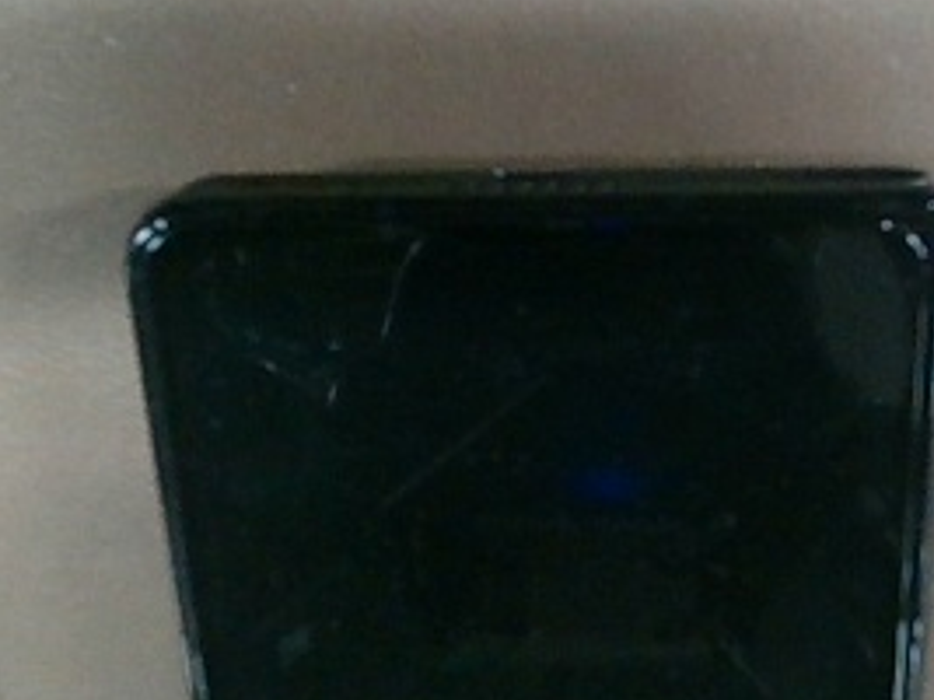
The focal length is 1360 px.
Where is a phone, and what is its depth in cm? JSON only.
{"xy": [543, 463], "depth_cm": 11.6}
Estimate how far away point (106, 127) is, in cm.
12.8
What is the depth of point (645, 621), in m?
0.122
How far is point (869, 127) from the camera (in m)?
0.130
